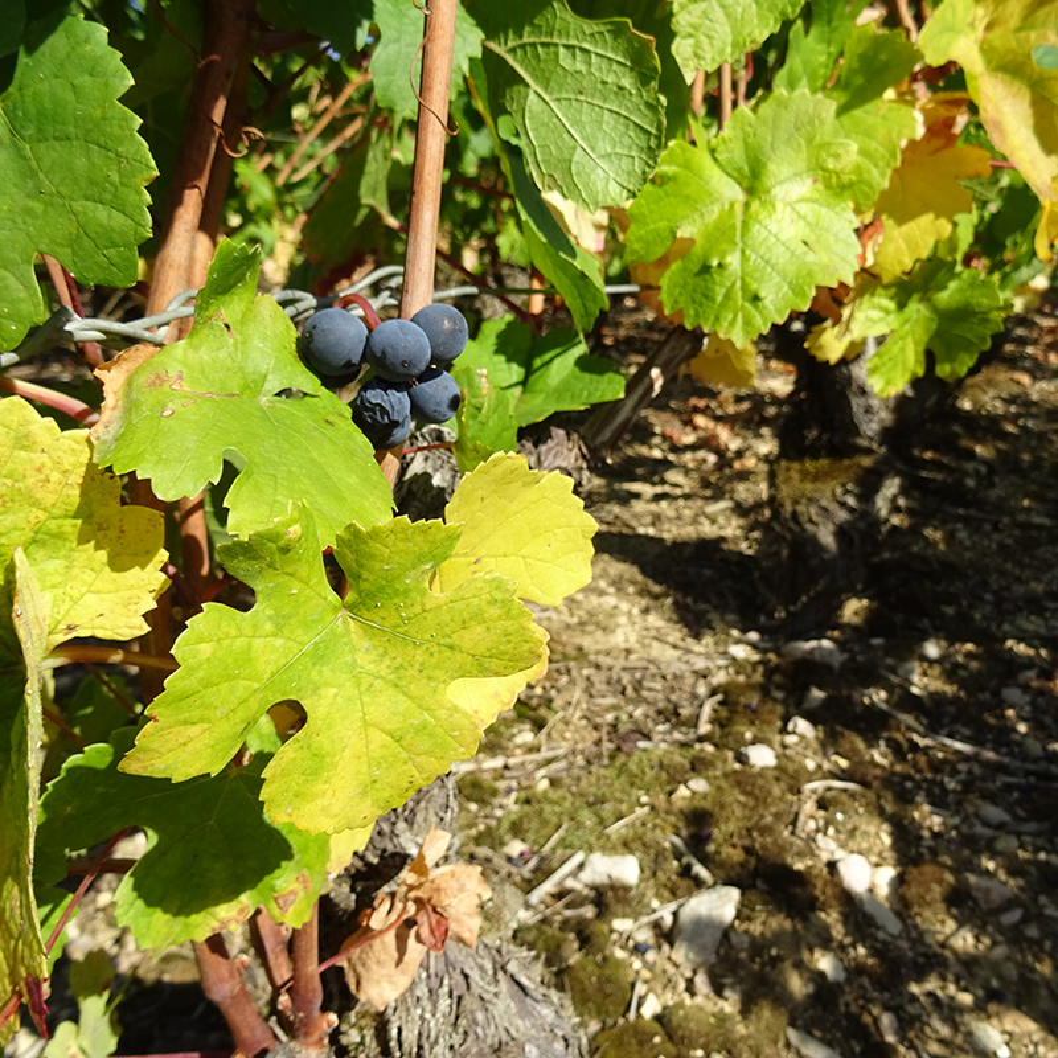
The true width of the bunch of dark grapes is 0.038 metres.
Side to side, the width of the single round grape at pixel (384, 411) is about 0.013 metres.
Judging from the image, the white stone at pixel (704, 923) is about 0.044 metres long.
To fit around the white stone at pixel (704, 923), the fingers should spread 0.024 metres.
The true width of the green grape leaf at pixel (336, 669) is 0.088 metres.
Comparing how far the white stone at pixel (704, 923) and the bunch of dark grapes are from the camera, the farther is the white stone.
